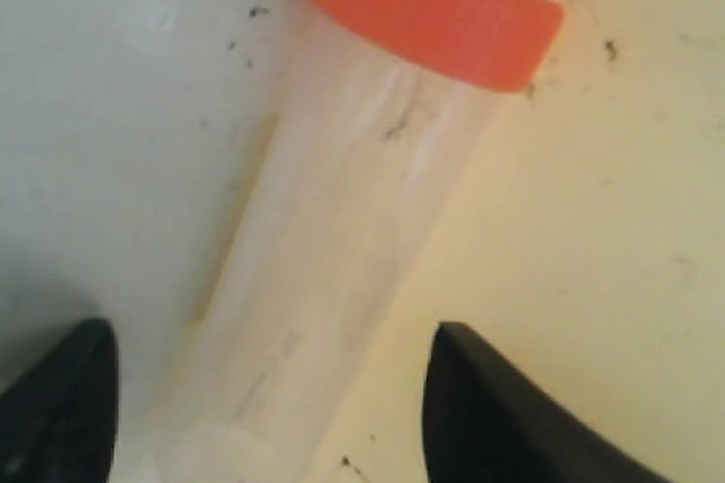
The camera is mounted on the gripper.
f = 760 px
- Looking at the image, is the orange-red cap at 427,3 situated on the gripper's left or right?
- Right, I think.
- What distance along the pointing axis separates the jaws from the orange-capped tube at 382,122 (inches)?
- Around 0.8 in to go.
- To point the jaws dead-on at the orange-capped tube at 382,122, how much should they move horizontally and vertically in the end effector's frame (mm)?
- Go 18 mm to the right and 36 mm up.
